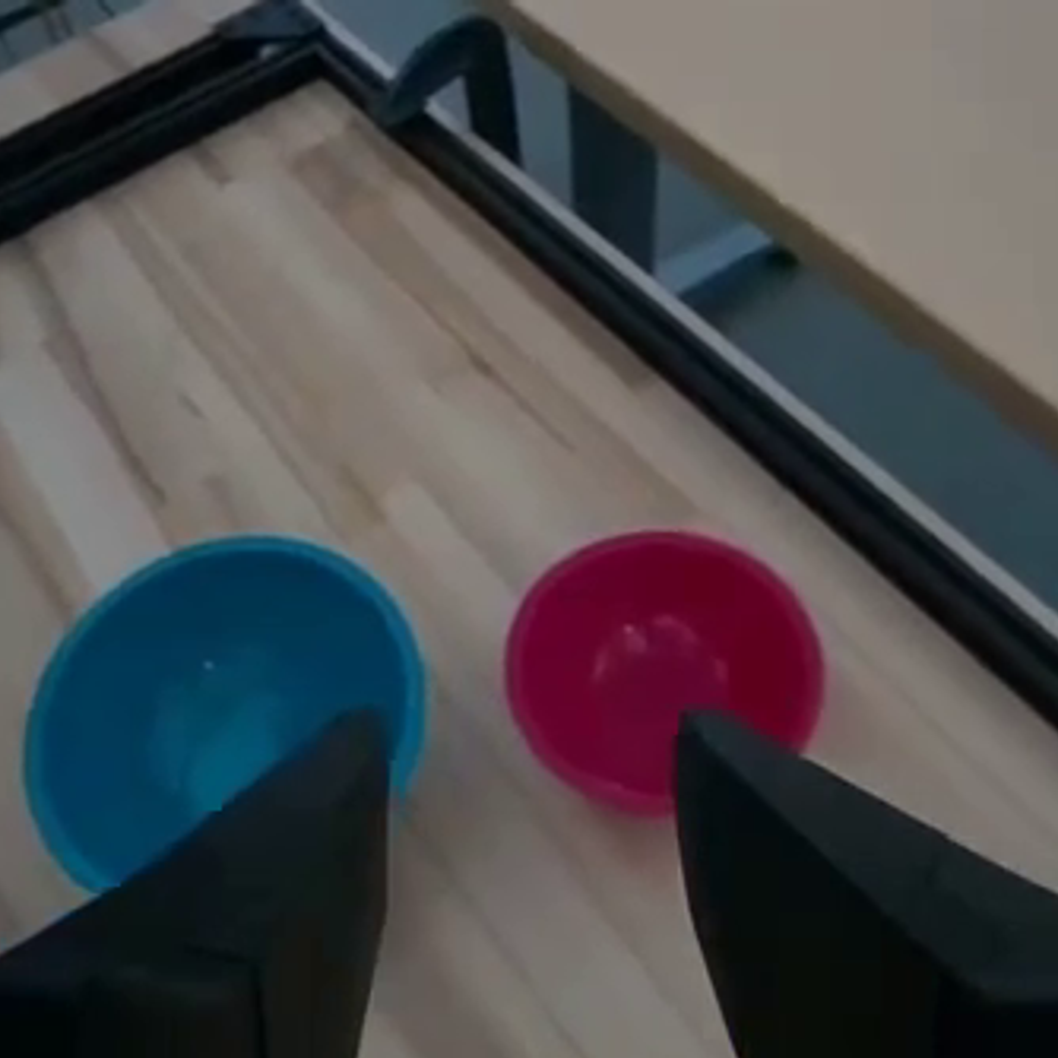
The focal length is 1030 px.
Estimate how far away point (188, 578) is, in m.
0.426
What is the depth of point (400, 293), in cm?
58.4
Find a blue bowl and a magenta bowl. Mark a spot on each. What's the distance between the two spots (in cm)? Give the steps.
Blue bowl: pixel (220, 717), depth ≈ 44.2 cm
Magenta bowl: pixel (666, 666), depth ≈ 41.8 cm
Difference in the image plane ≈ 18.7 cm
Depth difference = 44.2 − 41.8 = 2.4 cm
Distance = √(difference in the image plane² + depth difference²) = √(18.7² + 2.4²) = 18.9 cm
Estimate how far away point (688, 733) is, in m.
0.103
